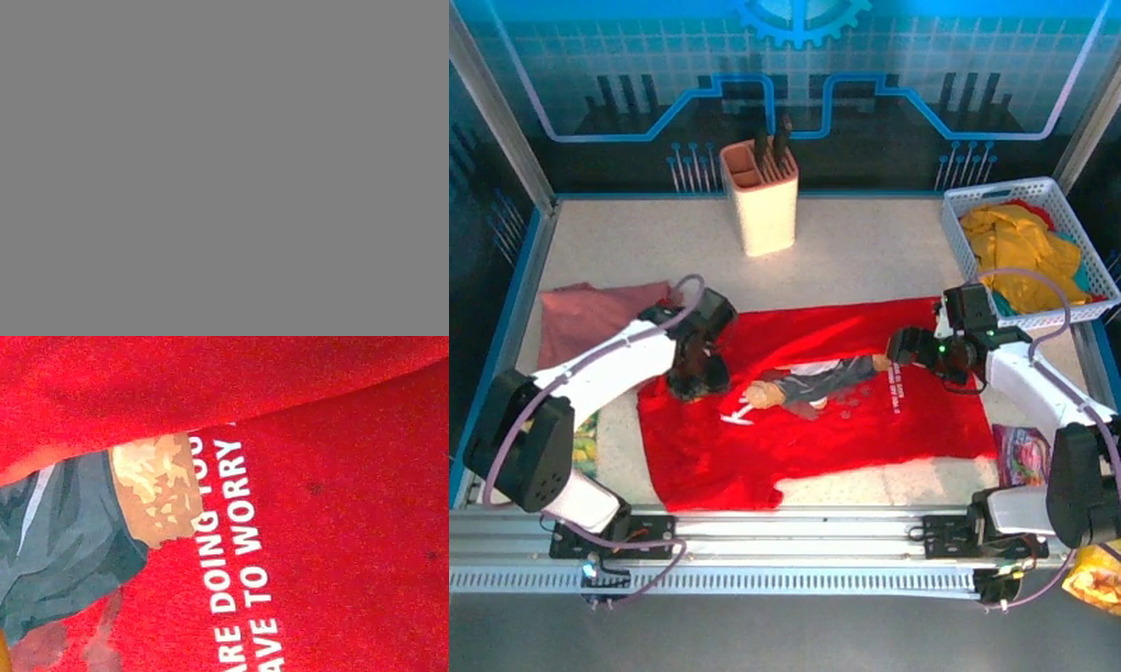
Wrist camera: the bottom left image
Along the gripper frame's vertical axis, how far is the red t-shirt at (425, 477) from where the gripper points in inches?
up: 0.4 inches
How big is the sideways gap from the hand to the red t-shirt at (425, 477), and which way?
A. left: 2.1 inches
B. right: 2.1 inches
B. right: 2.1 inches
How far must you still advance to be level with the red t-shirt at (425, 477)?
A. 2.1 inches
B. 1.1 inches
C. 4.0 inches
A. 2.1 inches
